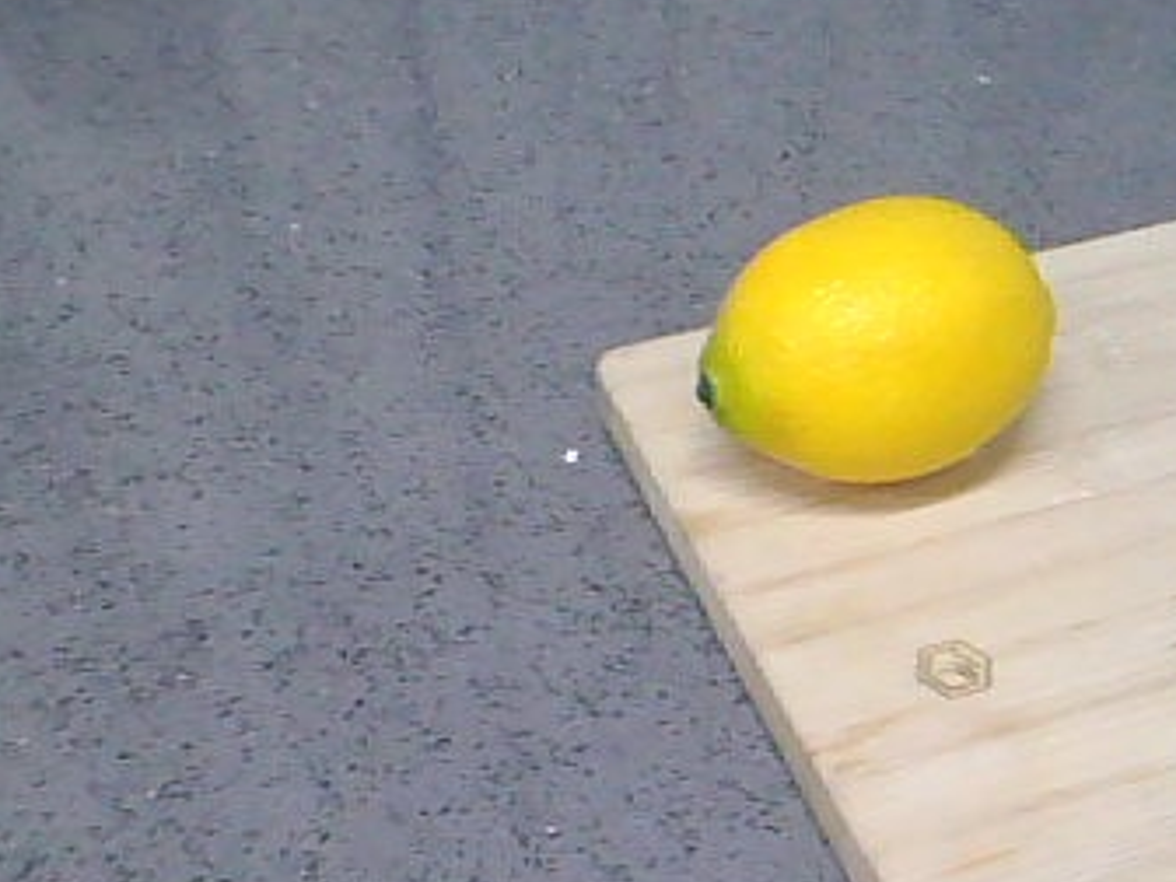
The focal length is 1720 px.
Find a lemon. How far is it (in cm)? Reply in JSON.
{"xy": [876, 344], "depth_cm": 38.5}
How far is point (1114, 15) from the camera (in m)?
0.64
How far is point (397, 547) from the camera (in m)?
0.44
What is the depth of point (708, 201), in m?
0.56
